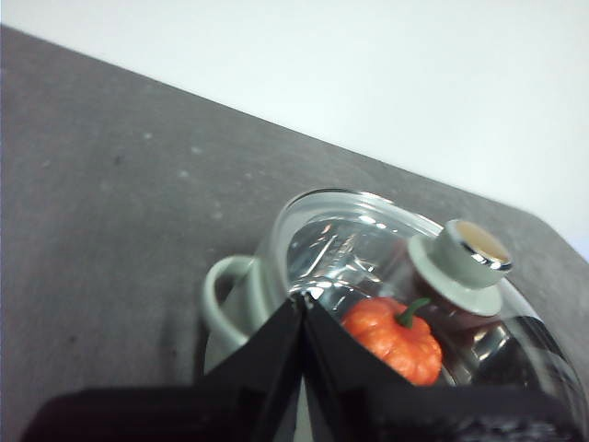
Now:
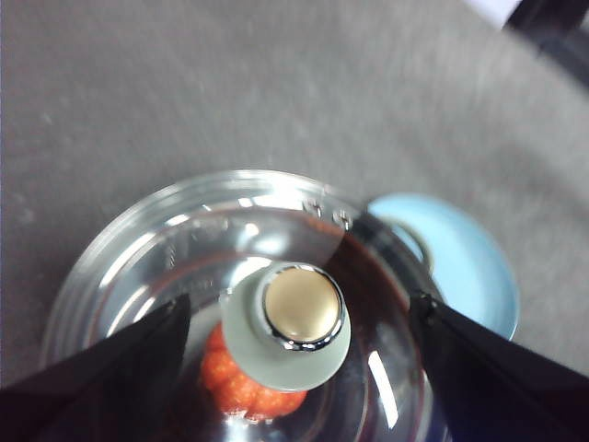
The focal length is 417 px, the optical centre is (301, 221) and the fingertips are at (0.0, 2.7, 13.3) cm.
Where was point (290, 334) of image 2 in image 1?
[478, 251]
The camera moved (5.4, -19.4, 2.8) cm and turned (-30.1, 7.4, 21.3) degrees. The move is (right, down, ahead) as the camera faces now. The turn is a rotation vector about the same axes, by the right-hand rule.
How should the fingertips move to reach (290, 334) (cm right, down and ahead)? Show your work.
In image 1: (478, 251)
Lens distortion: small
With the camera's turn undone = (478, 251) rotated by (30.1, -7.4, -21.3) degrees = (393, -40)
Parallax in y = -40 - 334 = -374 px
Pixels from centre = -40 - 221 = -261 px
Depth = (focal length * move down - pixels from centre * move ahead) / parallax = (417 * (-19.4) - (-261) * 2.8) / (-374) = (-8089.8 - (-730.8)) / (-374) = -7359 / (-374) = 19.7 cm
Right of the camera = (x - centre x) * depth / focal length = (290 - 301) * 19.7 / 417 = -0.5 cm
Down from the camera = (y - centre y) * depth / focal length = (334 - 221) * 19.7 / 417 = 5.3 cm
Offset = (right, down, depth) - fingertips = (-0.5, 5.3, 19.7) - (0.0, 2.7, 13.3) = (-0.5, 2.6, 6.4) cm
Is that point where the fingertips would close? no
